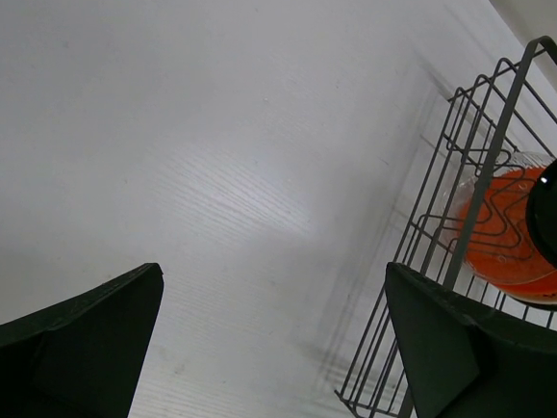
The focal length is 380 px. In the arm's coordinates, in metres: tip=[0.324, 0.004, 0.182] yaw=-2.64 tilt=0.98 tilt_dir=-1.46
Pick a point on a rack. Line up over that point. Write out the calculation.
Rack: at (461, 151)
Going straight down, the gripper lands at: (173, 248)
Gap right in the image ≈ 0.337 m
Gap up in the image ≈ 0.103 m
Image right, in the arm's axes = (cos(yaw), sin(yaw)) = (cos(-2.64), sin(-2.64)) = (-0.877, -0.481)
Image up, in the arm's axes = (-sin(yaw), cos(yaw)) = (0.481, -0.877)
Move = gap right × image right + gap up × image up = 0.337 × (-0.877, -0.481) + 0.103 × (0.481, -0.877) = (-0.246, -0.252) m
New position = tip + move = (0.324, 0.004) + (-0.246, -0.252) = (0.078, -0.248) m
Length of the move = √((-0.246)² + (-0.252)²) = 0.352 m
Lined up to begin with (within 0.02 m)? 0.352 ≥ 0.02, so no
